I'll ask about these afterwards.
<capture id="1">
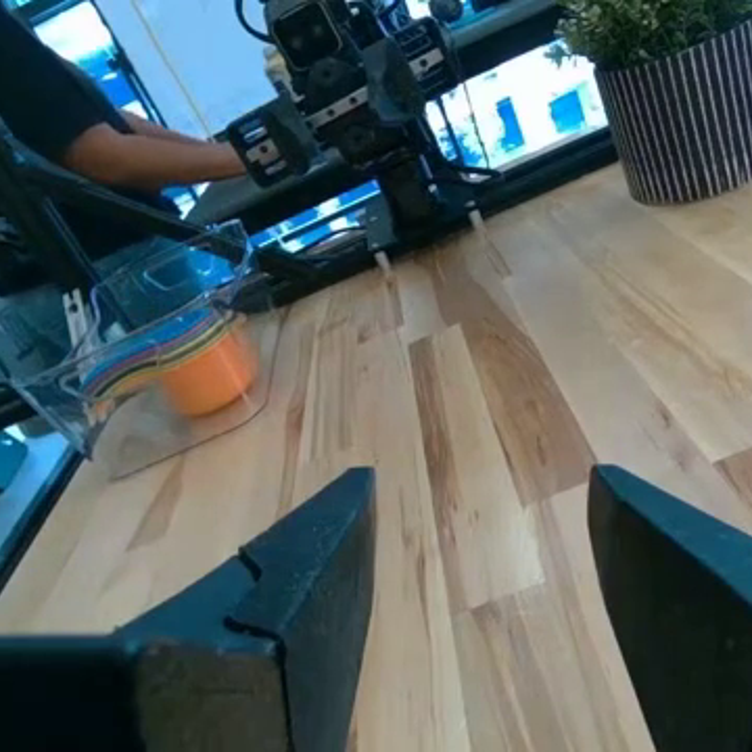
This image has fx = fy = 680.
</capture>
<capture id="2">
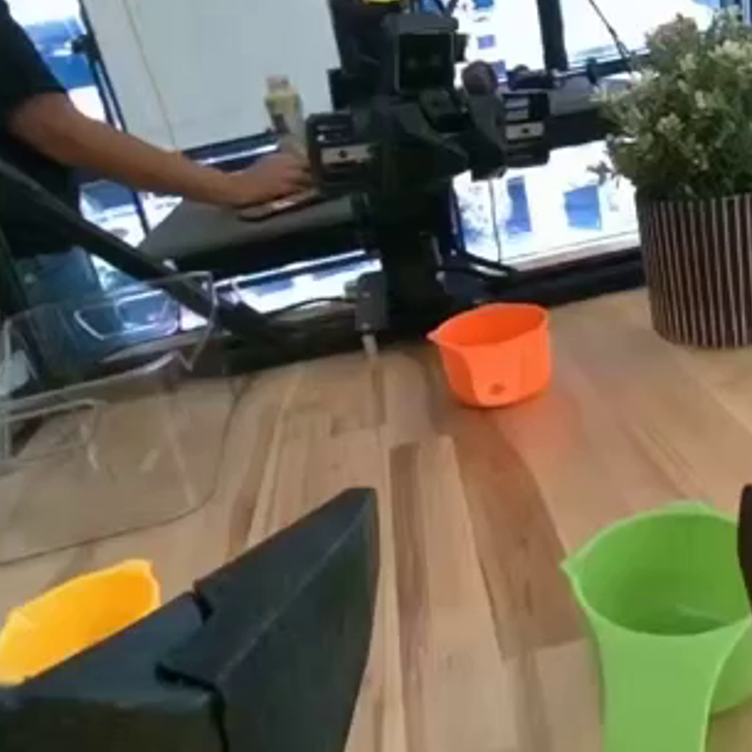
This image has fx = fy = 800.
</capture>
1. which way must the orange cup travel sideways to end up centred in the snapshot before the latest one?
right
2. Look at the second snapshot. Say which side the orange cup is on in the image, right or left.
right
